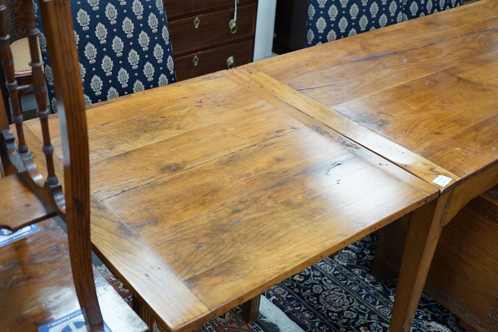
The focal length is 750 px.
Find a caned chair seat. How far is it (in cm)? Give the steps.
Location: (21, 57)
Edges: (20, 39), (23, 75)
Span in pixels = √((23 - 20)² + (75 - 39)²) = 36 px
Physical span ≈ 21.1 cm
Depth = focal length · physical span / span in pixels = 750 · 21.1 / 36 = 439.6 cm
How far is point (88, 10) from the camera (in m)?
3.38
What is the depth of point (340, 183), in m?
2.88
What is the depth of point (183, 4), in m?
4.89
